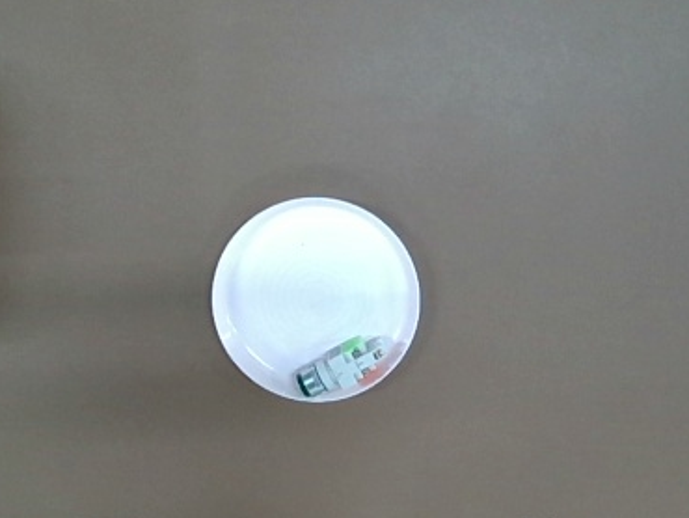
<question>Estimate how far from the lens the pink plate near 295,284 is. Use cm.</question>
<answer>approximately 65.3 centimetres</answer>
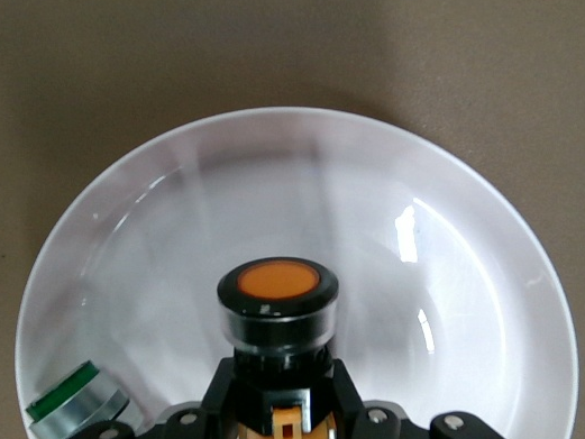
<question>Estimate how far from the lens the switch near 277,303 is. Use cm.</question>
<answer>approximately 11.6 centimetres</answer>
